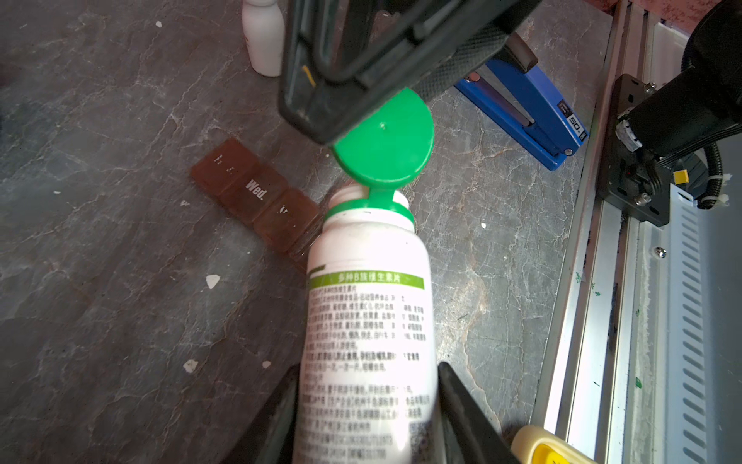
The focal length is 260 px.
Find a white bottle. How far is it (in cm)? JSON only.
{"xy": [369, 410], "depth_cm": 6.9}
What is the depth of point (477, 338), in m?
0.194
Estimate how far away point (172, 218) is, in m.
0.186
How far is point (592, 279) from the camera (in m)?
0.231
